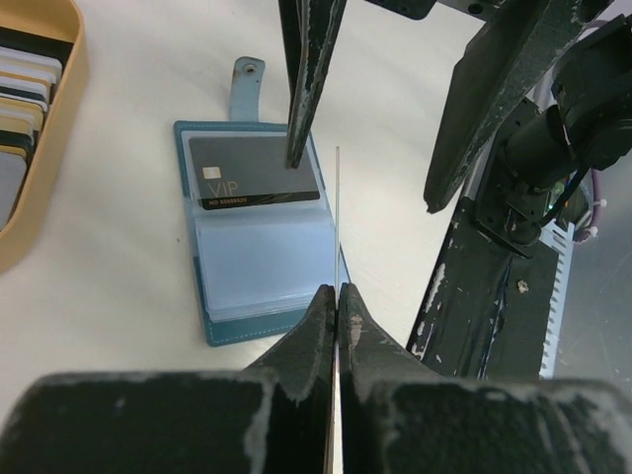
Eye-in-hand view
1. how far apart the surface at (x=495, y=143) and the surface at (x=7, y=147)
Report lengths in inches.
15.3 in
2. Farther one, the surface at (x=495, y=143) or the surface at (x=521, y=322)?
The surface at (x=495, y=143)
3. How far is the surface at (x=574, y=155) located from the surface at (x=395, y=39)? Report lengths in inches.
8.3 in
